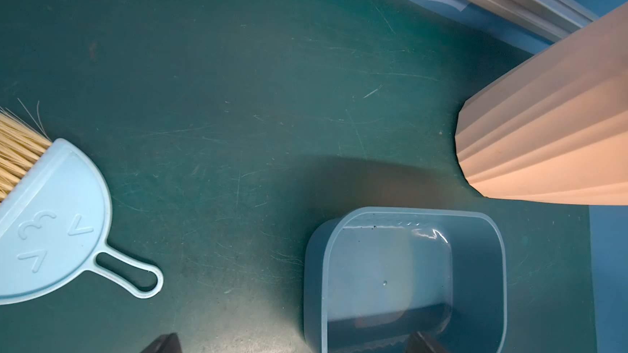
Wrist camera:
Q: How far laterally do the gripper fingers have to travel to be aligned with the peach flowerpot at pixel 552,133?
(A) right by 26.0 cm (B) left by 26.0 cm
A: A
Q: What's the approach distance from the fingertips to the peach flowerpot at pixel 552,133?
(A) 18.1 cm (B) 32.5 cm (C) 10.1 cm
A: A
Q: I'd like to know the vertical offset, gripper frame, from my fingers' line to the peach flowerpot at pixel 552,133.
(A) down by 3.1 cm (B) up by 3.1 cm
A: B
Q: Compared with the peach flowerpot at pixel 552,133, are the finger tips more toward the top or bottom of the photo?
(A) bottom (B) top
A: A
